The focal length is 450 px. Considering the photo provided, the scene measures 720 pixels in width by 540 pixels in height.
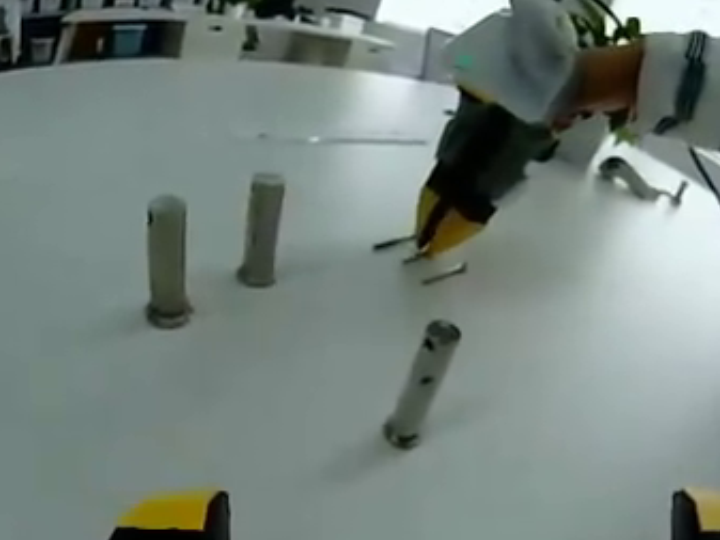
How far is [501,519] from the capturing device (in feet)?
0.541

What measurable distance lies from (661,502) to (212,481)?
222 millimetres

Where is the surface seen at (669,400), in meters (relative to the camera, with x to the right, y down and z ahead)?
(0.216, 0.091, 0.255)

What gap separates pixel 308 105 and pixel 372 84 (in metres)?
0.408

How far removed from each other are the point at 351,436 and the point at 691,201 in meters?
1.291

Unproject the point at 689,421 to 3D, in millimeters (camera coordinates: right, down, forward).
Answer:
(223, 104, 239)

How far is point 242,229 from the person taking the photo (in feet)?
1.066

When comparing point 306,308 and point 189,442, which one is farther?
point 306,308

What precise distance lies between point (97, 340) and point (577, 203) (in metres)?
0.615

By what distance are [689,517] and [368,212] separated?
0.346m

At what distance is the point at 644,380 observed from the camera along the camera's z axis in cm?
27.0

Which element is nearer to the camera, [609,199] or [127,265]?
[127,265]

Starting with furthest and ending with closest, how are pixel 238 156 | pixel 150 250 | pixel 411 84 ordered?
pixel 411 84
pixel 238 156
pixel 150 250

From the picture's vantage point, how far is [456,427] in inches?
8.19

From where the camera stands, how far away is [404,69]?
3.796 metres

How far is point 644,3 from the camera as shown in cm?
198.0

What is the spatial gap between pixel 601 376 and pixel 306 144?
0.409 metres

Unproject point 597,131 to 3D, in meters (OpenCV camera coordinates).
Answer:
(0.475, -0.297, 0.812)

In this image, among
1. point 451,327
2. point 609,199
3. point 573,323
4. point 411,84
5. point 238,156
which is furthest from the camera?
point 411,84

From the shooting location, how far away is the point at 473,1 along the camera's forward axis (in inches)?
123.21

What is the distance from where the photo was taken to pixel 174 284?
0.711 feet

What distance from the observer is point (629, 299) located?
1.226ft

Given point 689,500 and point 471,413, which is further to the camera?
point 471,413
